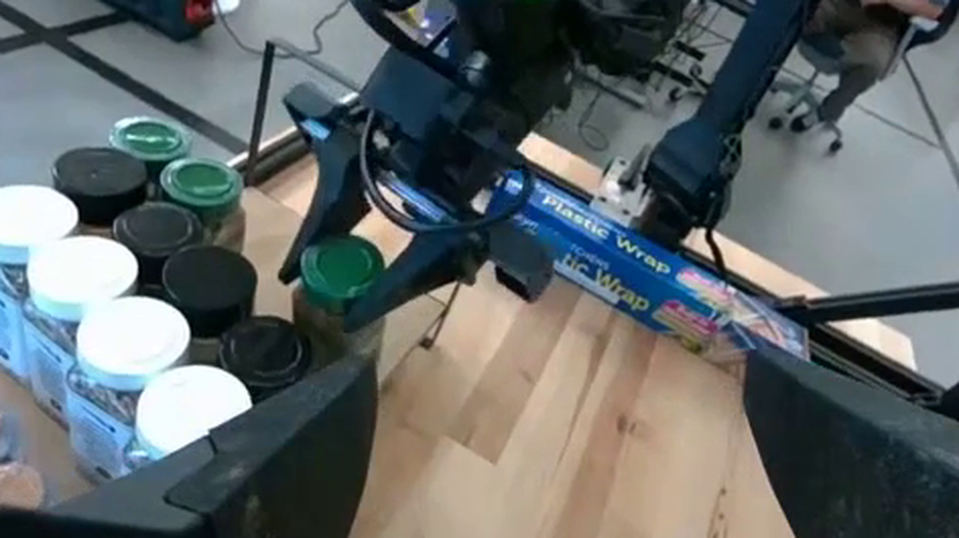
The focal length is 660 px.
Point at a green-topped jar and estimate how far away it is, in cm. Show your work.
Position in the image: (198, 179)
Opposite edges: (175, 162), (244, 228)
Size in pixels = √((244 - 175)² + (228 - 162)²) = 95 px
True size ≈ 5.4 cm
Distance = focal length × true size / size in pixels = 660 × 5.4 / 95 = 37.5 cm
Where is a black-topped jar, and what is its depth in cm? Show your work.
Position in the image: (157, 228)
Opposite edges: (135, 256), (199, 222)
Size in pixels = √((199 - 135)² + (256 - 222)²) = 72 px
True size ≈ 3.7 cm
Distance = focal length × true size / size in pixels = 660 × 3.7 / 72 = 33.9 cm
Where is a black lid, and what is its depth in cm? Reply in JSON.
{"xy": [98, 175], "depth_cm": 35.1}
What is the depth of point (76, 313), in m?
0.30
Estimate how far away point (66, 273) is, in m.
0.30
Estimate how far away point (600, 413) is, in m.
0.57
